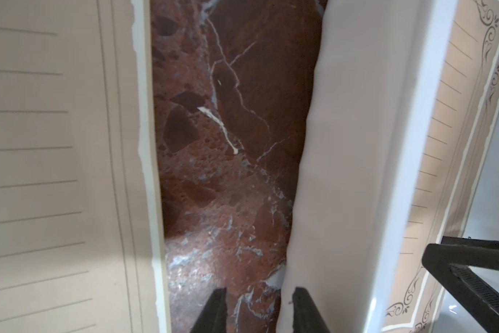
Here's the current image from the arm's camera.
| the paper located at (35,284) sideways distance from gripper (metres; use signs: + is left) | 0.086 |
